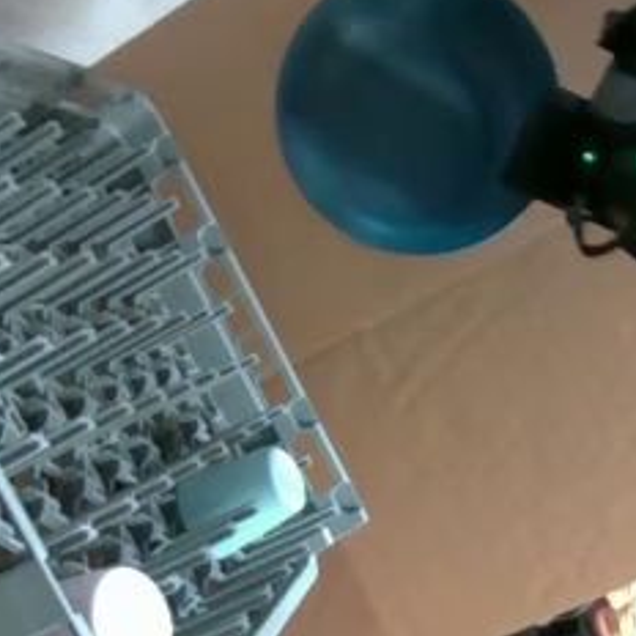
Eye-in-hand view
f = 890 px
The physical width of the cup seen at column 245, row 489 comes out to 0.066 m.
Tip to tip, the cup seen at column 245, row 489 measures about 0.104 m.
